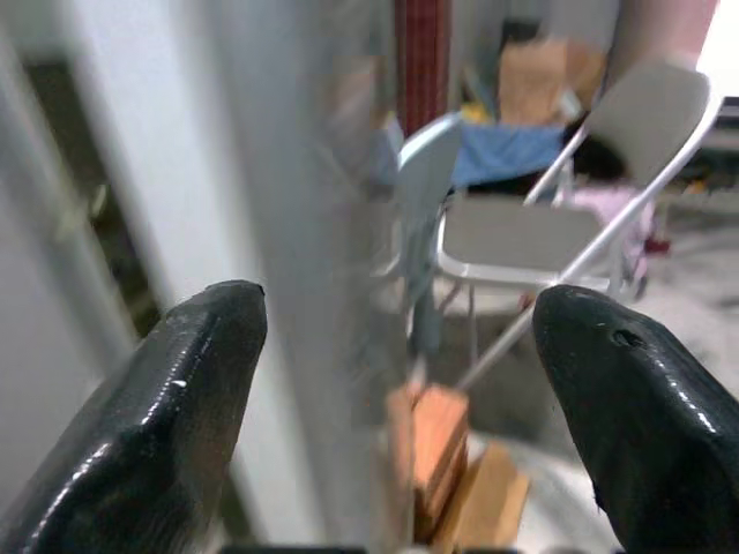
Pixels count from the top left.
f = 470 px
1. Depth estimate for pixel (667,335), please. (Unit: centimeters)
7.4
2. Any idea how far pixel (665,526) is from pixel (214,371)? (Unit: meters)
0.069
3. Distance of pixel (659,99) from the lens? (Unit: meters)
0.818
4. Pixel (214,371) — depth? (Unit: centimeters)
7.2
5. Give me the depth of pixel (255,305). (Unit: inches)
3.8
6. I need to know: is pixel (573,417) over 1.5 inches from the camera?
Yes.
